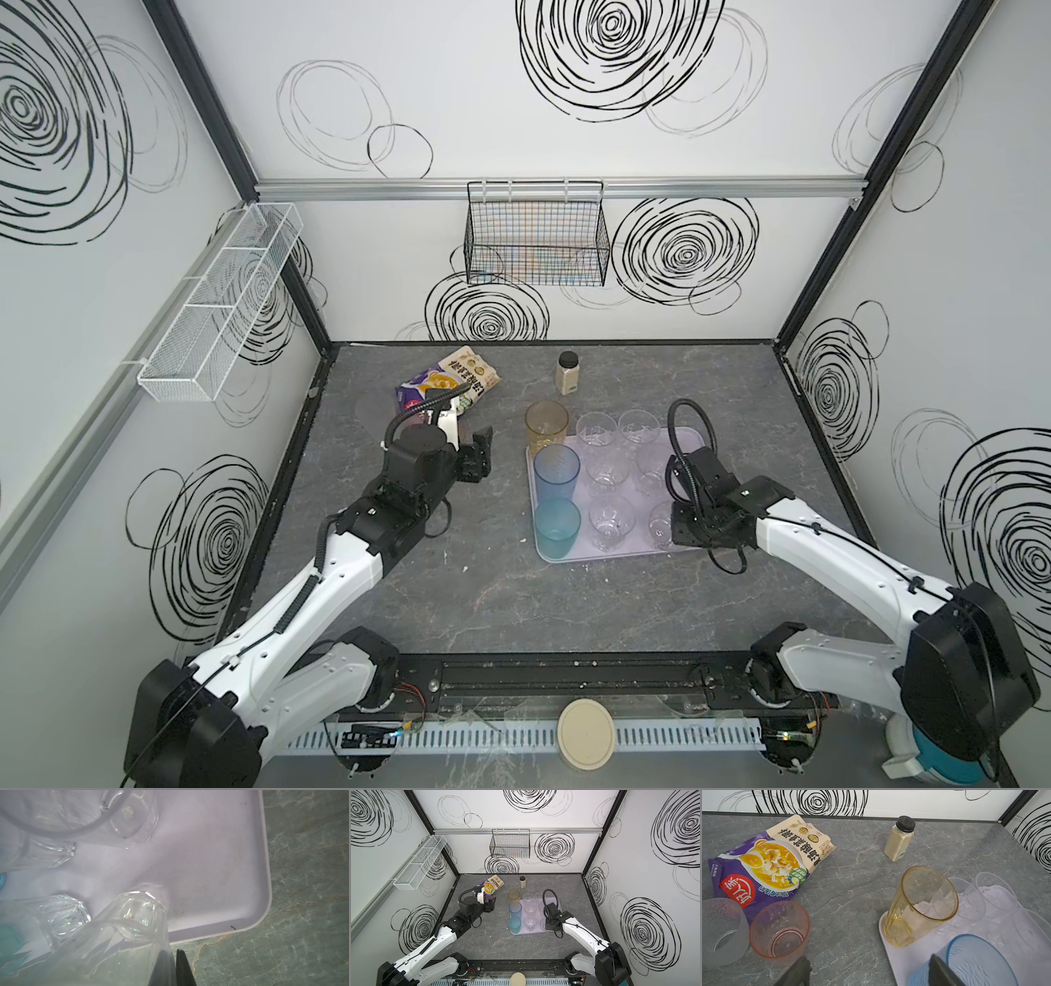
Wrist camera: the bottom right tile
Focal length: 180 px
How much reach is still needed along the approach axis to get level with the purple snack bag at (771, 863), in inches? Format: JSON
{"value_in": 10.5}
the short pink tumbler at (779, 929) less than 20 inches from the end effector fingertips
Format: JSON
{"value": true}
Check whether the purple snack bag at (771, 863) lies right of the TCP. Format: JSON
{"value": false}
